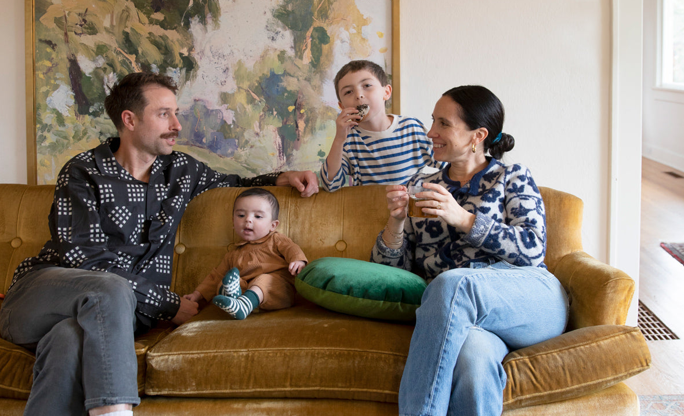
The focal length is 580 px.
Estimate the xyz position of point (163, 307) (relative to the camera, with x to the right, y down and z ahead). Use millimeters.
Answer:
(-612, 342, 1966)

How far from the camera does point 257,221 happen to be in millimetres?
2214

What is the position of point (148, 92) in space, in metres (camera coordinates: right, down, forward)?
(-0.73, -0.44, 2.17)

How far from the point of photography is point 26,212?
237 centimetres

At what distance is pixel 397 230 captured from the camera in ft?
6.30

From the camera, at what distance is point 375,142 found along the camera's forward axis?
2.37 metres

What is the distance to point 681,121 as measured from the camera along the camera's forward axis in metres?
6.35

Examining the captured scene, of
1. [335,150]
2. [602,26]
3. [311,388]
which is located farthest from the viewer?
[602,26]

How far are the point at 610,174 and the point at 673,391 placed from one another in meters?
1.01

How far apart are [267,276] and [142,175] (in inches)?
24.6

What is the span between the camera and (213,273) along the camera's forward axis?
2.23 metres

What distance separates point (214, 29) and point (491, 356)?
202 centimetres

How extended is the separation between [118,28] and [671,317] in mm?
3213

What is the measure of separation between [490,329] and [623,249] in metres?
1.59

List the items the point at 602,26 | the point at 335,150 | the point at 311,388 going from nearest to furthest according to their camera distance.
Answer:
the point at 311,388, the point at 335,150, the point at 602,26

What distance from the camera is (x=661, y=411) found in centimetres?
217

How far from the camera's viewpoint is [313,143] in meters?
2.81

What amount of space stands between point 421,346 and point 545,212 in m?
0.75

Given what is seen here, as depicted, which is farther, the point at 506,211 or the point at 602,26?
the point at 602,26

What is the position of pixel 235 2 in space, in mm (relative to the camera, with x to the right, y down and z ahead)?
(-507, -980, 2718)

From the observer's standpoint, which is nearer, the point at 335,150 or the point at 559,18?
the point at 335,150

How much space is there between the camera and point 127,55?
108 inches

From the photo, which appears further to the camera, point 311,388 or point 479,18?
point 479,18
